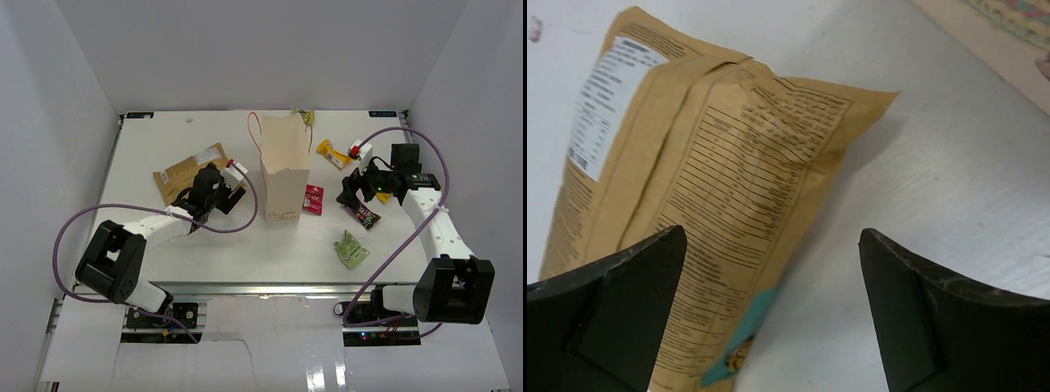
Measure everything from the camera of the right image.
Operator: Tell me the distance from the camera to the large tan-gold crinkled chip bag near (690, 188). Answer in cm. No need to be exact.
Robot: 17
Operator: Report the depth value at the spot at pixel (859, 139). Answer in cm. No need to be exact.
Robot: 21
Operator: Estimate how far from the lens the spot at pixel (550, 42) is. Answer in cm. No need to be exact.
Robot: 35
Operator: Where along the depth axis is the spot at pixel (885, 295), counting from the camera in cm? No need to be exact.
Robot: 11
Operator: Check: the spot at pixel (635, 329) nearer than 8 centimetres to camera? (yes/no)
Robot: no
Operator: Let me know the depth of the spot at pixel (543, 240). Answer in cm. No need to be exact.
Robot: 34
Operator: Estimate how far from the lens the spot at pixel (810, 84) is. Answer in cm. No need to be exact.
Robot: 17
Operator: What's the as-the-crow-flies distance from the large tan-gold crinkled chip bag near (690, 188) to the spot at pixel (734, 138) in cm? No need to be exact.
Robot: 4
